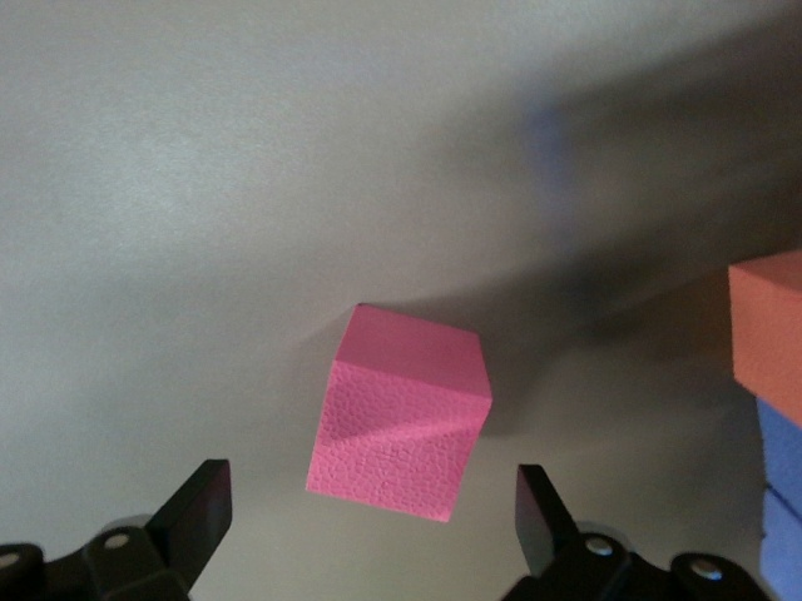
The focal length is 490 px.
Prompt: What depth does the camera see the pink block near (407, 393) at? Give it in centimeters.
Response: 18cm

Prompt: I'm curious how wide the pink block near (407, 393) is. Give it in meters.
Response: 0.06m

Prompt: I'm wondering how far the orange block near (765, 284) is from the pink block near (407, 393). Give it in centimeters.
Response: 15cm

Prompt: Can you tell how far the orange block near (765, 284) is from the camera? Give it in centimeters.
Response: 19cm

